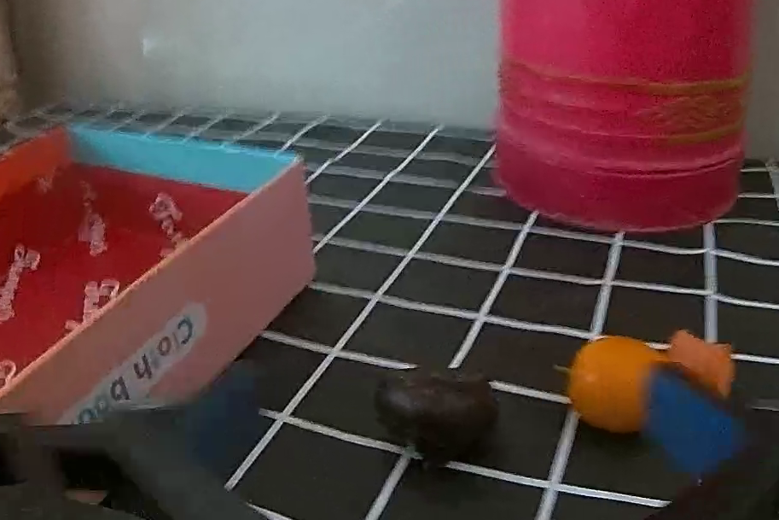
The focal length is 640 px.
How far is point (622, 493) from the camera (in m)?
0.171
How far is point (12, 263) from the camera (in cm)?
27.8
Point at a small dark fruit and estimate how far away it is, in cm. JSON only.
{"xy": [437, 413], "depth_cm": 17.6}
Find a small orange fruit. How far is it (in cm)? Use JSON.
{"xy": [607, 378], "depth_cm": 18.5}
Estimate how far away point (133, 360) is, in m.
0.173
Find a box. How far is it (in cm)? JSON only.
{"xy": [95, 271], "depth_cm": 27.8}
